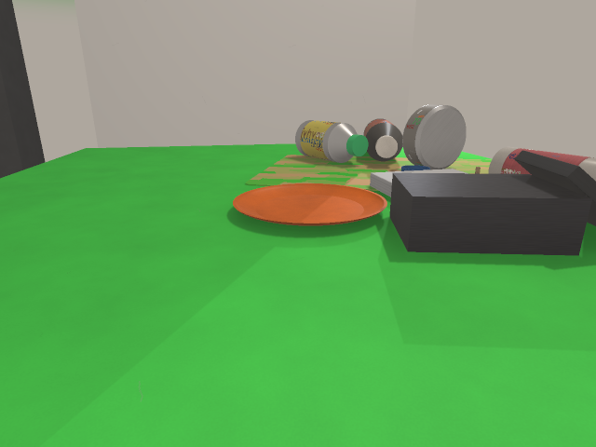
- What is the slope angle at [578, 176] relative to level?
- 90 deg
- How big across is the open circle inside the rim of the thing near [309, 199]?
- 13.2 cm
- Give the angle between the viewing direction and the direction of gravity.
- 72 deg
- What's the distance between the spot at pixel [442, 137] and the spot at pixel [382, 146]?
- 7.9 cm
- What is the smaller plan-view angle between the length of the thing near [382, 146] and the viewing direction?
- 8 deg
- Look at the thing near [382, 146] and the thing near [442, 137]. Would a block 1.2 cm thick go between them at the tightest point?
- no
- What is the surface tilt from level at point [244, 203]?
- 23 deg
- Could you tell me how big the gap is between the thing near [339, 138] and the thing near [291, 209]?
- 15.3 cm
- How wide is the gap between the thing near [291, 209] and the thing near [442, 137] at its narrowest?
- 15.5 cm
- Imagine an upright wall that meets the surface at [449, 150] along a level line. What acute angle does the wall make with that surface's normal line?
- 90 deg
